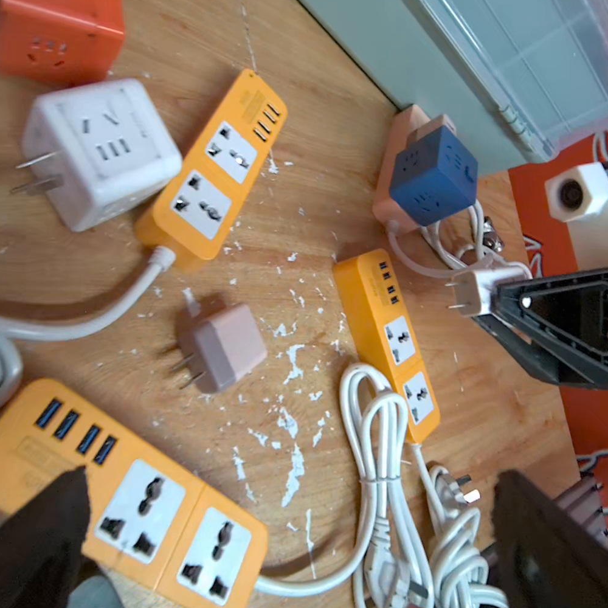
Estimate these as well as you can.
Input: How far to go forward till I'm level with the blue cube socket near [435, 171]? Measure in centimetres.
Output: 29.7 cm
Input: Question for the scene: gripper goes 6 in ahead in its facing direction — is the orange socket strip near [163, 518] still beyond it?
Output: no
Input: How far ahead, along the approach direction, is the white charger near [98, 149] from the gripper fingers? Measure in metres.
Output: 0.142 m
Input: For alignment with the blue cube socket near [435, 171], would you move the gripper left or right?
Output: right
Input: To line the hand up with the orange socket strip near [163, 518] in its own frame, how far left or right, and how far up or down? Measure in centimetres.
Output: left by 6.1 cm, down by 11.3 cm
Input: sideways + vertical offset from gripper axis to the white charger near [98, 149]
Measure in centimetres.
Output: left by 9.3 cm, up by 4.2 cm
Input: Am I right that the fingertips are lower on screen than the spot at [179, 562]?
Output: no
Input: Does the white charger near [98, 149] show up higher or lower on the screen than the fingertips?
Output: higher
